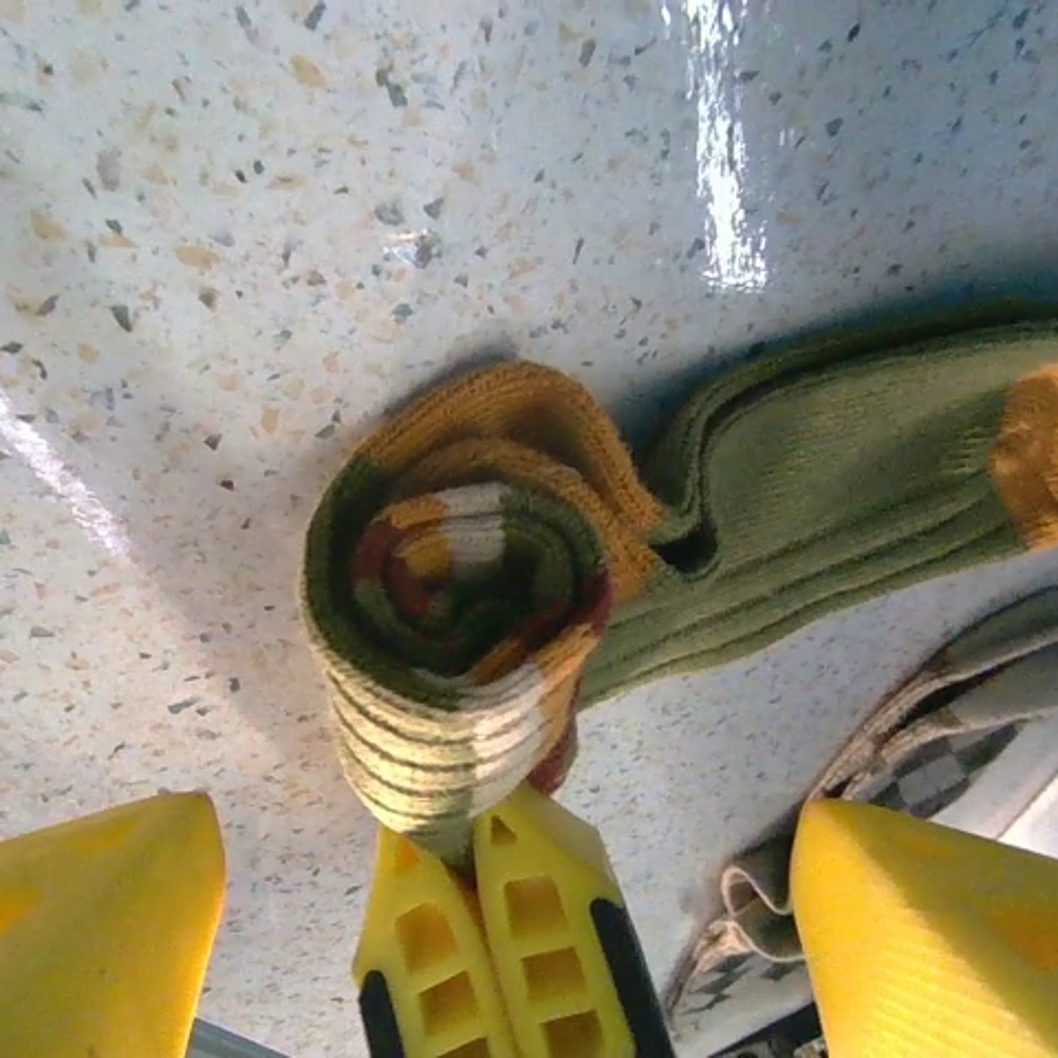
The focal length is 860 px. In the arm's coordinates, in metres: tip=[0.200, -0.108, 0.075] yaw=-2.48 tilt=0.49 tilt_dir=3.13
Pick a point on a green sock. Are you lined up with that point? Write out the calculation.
Green sock: at (516, 563)
Spot straight below the gripper: (384, 561)
Gap right in the image ≈ 0.020 m
Gap up in the image ≈ -0.004 m
Image right, in the arm's axes = (cos(yaw), sin(yaw)) = (cos(-2.48), sin(-2.48)) = (-0.789, -0.614)
Image up, in the arm's axes = (-sin(yaw), cos(yaw)) = (0.614, -0.789)
Move = gap right × image right + gap up × image up = 0.020 × (-0.789, -0.614) + (-0.004) × (0.614, -0.789) = (-0.018, -0.009) m
Goal = tip + move = (0.200, -0.108) + (-0.018, -0.009) = (0.182, -0.117) m
Length of the move = √((-0.018)² + (-0.009)²) = 0.02012 m
Lined up (within 0.02 m)? 0.02012 ≥ 0.02, so no
